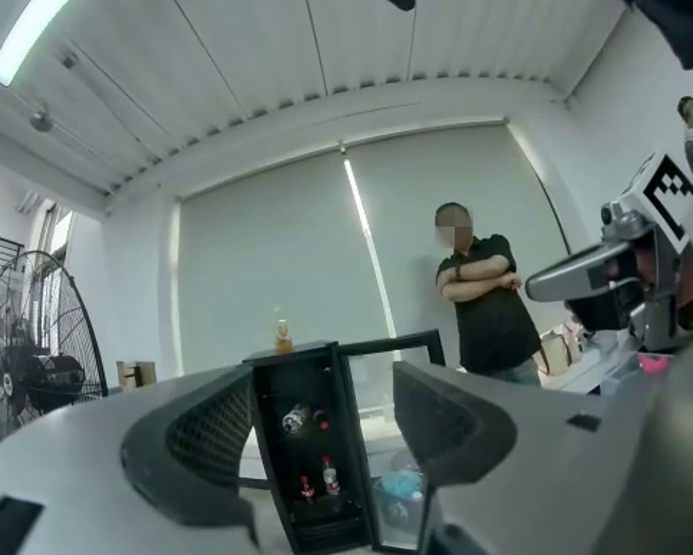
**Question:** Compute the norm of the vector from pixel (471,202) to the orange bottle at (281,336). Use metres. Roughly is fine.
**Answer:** 1.7 m.

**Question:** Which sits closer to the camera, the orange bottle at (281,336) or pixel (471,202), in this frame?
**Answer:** The orange bottle at (281,336).

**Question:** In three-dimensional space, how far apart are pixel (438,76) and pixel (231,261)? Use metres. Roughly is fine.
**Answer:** 2.5 m.

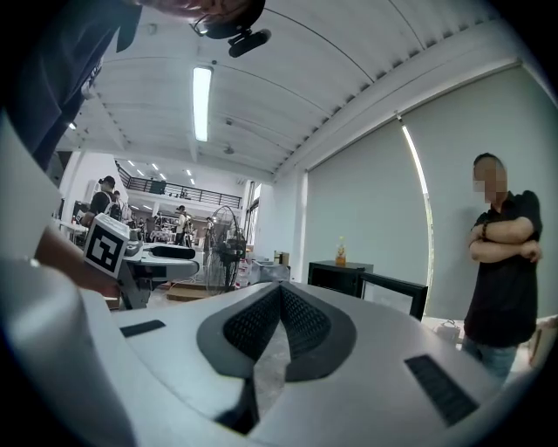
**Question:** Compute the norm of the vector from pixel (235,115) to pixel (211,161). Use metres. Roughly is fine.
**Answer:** 1.5 m.

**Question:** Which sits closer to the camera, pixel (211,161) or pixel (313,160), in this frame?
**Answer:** Pixel (313,160).

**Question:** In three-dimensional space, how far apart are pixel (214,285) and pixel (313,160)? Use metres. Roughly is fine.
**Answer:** 2.3 m.

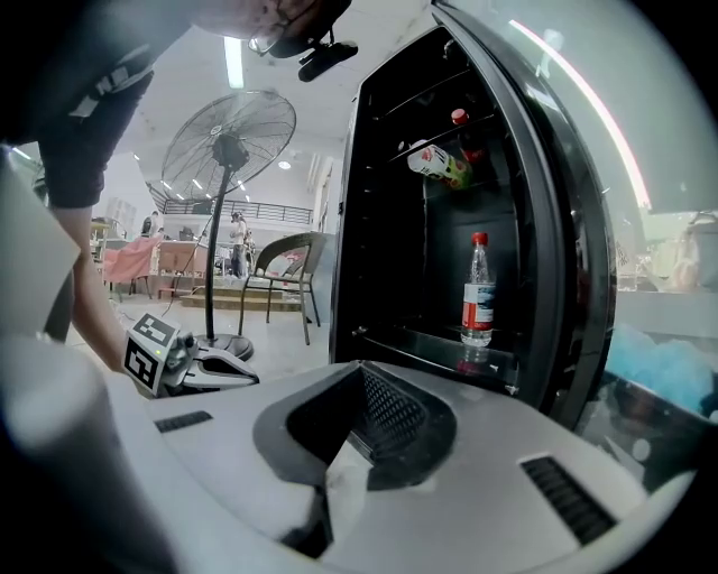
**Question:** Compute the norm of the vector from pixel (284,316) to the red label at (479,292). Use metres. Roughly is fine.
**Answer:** 1.7 m.

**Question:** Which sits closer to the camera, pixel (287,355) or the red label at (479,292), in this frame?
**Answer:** The red label at (479,292).

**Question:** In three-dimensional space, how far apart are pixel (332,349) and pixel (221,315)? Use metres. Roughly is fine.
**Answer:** 1.6 m.

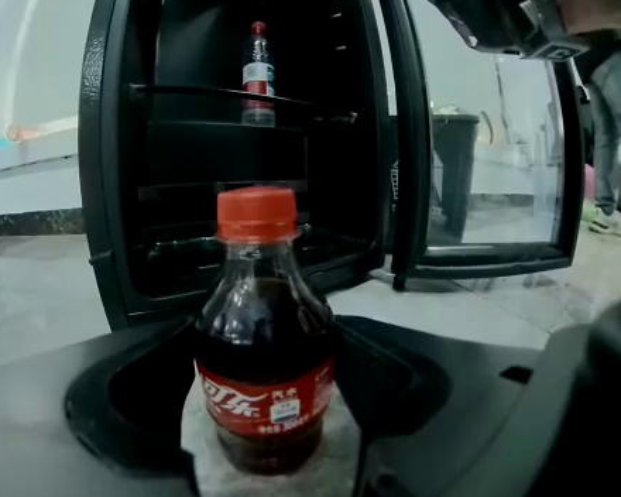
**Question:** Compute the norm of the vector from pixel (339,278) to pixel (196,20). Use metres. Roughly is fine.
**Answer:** 0.7 m.

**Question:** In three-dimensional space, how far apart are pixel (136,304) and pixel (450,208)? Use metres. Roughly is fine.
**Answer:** 0.5 m.

